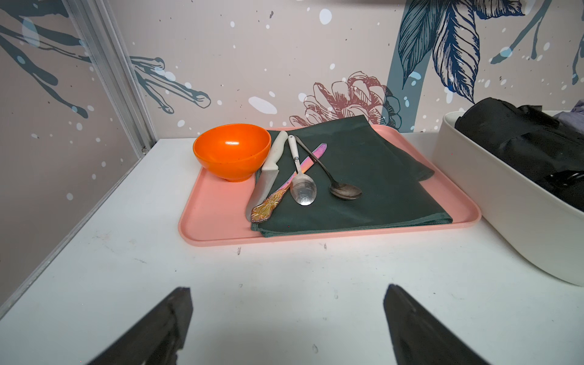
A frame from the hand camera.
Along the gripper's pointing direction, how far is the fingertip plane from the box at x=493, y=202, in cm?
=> Looks like 14.4 cm.
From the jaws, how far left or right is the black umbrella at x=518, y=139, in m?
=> Around 0.258 m right.
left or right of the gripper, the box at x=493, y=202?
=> Hmm, right.
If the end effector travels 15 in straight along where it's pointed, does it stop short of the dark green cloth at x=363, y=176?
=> No.
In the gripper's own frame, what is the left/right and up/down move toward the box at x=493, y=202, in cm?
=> Go 24.6 cm right and 4.7 cm down.
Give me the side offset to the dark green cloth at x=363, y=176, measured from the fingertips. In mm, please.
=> 118 mm right, approximately.
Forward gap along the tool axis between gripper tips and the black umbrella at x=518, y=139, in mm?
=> Around 161 mm forward.
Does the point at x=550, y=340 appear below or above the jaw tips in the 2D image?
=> In the 2D image, the point at x=550, y=340 is below the jaw tips.
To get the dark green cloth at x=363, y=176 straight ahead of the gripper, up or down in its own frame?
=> The gripper should go down.
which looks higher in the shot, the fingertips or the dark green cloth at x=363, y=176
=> The dark green cloth at x=363, y=176 is higher in the shot.
